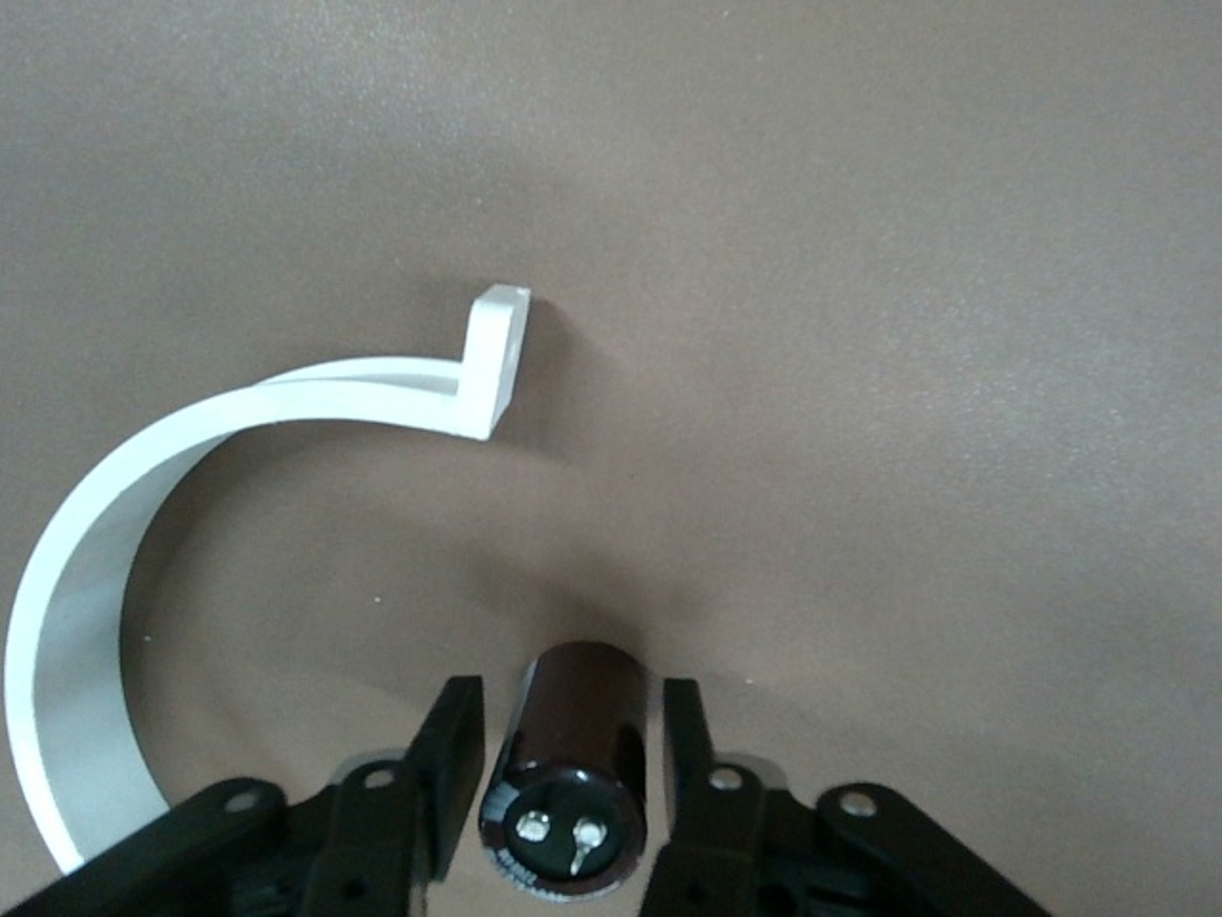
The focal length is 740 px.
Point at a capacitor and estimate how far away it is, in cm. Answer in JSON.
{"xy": [573, 763], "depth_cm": 12.3}
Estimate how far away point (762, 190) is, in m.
0.142
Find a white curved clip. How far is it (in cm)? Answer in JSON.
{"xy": [113, 497], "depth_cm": 13.9}
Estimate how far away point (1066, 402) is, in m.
0.148
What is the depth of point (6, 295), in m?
0.155
